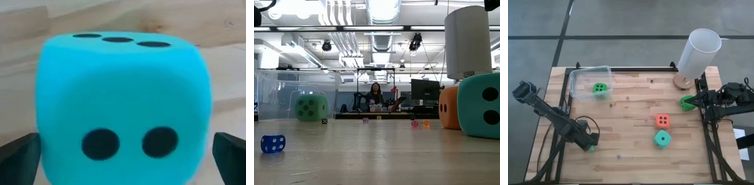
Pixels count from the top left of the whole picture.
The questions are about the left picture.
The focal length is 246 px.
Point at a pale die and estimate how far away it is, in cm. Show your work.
Pixel: (123, 112)
Endpoints: (36, 118), (209, 118)
Size in pixels = 209 − 36 = 173 px
Real size ≈ 7.1 cm
Depth = focal length × real size ÷ size in pixels = 246 × 7.1 ÷ 173 = 10.1 cm
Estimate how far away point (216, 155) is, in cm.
10.6
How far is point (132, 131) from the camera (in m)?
0.096
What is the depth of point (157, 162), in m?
0.102
